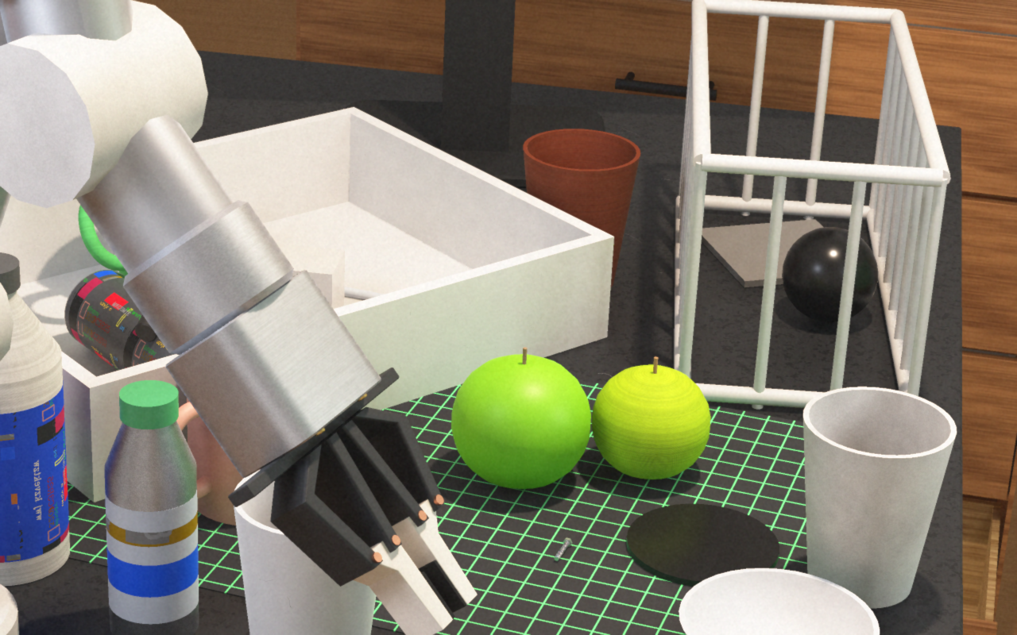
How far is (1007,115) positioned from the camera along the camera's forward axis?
2.25 m

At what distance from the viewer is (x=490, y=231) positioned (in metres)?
1.64

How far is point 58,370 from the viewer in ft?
4.04

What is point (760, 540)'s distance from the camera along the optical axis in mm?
1328

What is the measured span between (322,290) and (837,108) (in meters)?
0.90

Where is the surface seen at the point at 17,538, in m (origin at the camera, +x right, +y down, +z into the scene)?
(-0.266, 0.120, 1.246)

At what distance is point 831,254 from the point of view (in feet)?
5.17

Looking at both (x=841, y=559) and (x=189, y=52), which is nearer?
(x=189, y=52)

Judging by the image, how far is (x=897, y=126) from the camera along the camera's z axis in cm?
164.9

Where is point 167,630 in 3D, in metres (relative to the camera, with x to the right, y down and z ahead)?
(-0.179, 0.165, 1.207)

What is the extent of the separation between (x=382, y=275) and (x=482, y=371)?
0.30m

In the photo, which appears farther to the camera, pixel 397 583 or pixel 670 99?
pixel 670 99

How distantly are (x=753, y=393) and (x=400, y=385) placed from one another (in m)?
0.23

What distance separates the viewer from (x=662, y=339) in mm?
1579

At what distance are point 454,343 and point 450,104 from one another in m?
0.41

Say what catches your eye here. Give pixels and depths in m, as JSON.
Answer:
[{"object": "ball", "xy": [824, 274], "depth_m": 1.575}, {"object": "coaster", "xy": [699, 542], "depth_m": 1.323}]

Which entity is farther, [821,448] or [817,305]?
[817,305]

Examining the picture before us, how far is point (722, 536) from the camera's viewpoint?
1331 millimetres
